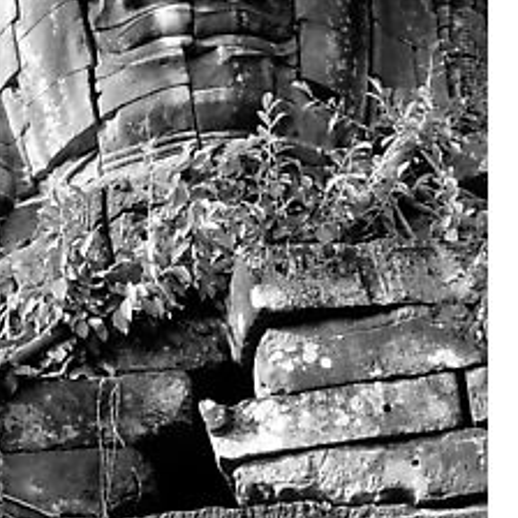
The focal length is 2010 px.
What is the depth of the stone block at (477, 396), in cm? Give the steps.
Edges: (477, 367), (477, 426)
Real span ≈ 18.6 cm
Span in pixels = 426 - 367 = 59 px
Depth = focal length · real span / span in pixels = 2010 · 18.6 / 59 = 633.7 cm
